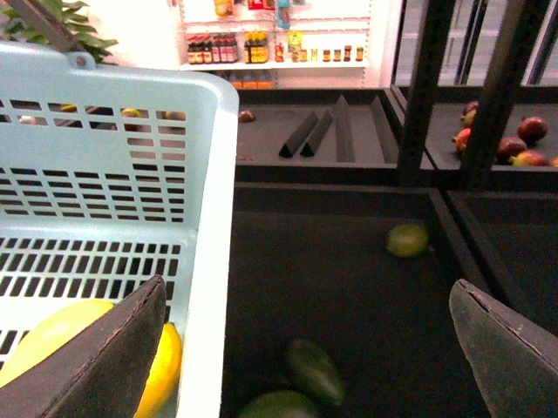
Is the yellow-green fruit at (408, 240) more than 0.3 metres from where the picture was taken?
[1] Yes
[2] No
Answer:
1
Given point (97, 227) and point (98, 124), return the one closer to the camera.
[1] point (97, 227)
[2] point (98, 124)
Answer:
2
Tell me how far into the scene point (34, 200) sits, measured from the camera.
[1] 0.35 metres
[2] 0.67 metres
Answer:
1
